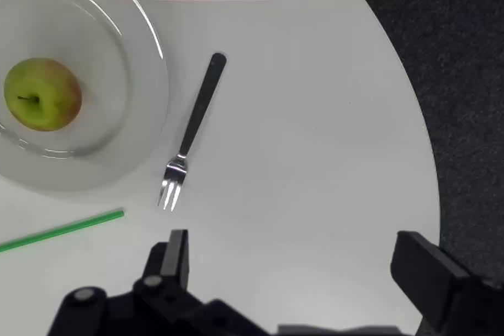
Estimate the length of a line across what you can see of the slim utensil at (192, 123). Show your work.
Physical span ≈ 19.7 cm
Edge pixels: (163, 208), (218, 52)
Span in the image = √((218 − 163)² + (208 − 52)²) = 165 px
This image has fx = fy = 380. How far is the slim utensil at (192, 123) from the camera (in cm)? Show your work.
Distance from the camera = focal length × physical span / span in the image = 380 × 19.7 / 165 = 45.4 cm
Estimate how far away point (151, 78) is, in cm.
38.9
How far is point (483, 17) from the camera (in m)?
1.079
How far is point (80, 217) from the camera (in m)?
0.491
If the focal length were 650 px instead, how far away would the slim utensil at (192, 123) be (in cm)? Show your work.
Distance from the camera = focal length × physical span / span in the image = 650 × 19.7 / 165 = 77.6 cm
